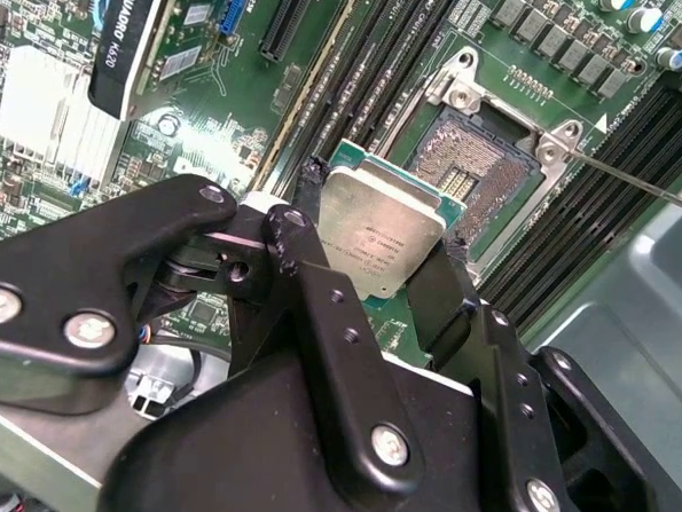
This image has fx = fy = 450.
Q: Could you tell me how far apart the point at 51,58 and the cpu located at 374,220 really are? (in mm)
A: 140 mm
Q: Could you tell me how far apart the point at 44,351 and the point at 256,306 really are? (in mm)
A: 58 mm
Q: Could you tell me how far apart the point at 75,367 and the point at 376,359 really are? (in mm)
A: 45 mm
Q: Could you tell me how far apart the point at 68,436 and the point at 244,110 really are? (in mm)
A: 153 mm
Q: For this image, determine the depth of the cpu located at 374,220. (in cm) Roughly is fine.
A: 15 cm
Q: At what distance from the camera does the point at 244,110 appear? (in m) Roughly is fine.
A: 0.19 m
